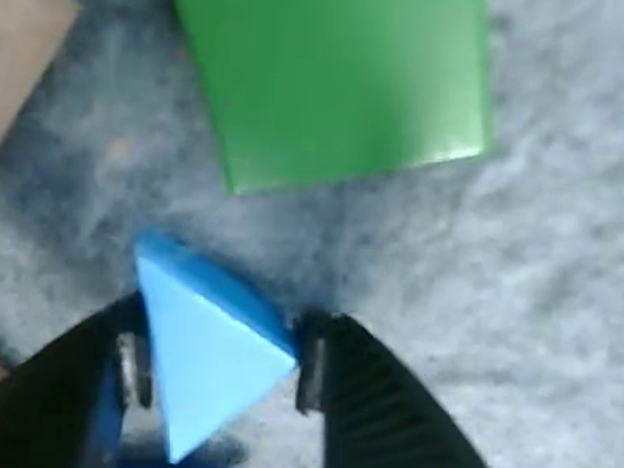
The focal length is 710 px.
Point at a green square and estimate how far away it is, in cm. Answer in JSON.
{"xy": [340, 43], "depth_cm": 8.7}
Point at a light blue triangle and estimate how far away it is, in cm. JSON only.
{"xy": [205, 351], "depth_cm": 11.0}
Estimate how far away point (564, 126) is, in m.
0.10
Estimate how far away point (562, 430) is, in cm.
12.9
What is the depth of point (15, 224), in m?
0.12
